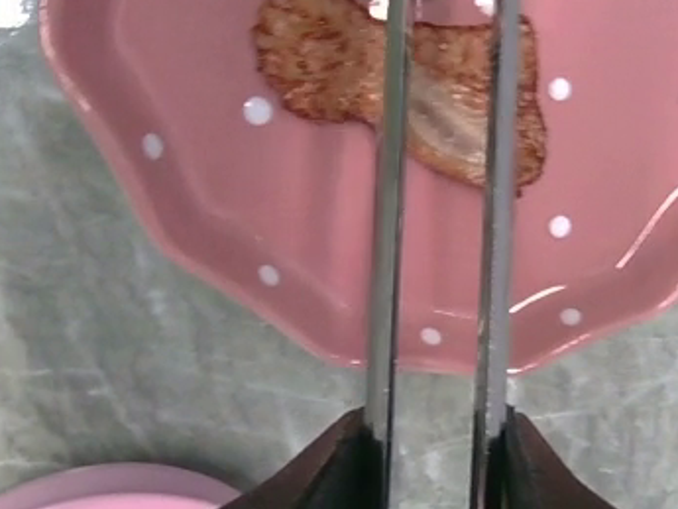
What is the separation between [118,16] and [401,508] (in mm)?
164

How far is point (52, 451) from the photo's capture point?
23.2cm

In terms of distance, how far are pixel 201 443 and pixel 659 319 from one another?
0.489ft

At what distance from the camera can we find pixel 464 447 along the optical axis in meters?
0.244

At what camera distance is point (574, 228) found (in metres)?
0.218

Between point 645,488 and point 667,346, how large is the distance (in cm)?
5.4

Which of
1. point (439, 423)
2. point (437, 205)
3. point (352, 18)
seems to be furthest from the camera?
point (439, 423)

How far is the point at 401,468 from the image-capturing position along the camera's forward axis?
24.4 centimetres

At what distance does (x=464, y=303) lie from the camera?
219 mm

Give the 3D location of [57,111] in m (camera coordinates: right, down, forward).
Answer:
(-0.069, -0.035, 0.210)

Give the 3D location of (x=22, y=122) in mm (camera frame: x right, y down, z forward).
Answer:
(-78, -32, 210)

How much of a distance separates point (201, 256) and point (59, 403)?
6.8 cm

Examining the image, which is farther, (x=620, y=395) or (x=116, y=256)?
(x=620, y=395)

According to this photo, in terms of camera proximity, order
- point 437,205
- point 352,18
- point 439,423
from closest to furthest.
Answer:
1. point 352,18
2. point 437,205
3. point 439,423

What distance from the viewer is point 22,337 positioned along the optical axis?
224 mm

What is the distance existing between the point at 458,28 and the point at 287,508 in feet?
0.457

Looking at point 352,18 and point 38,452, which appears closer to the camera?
point 352,18

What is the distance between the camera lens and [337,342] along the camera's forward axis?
208 mm

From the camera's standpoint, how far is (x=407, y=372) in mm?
236

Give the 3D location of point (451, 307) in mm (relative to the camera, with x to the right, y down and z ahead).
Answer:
(32, 15, 219)

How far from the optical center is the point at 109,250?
22.0 centimetres

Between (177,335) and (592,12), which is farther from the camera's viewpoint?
(177,335)

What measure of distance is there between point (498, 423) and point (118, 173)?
0.111m
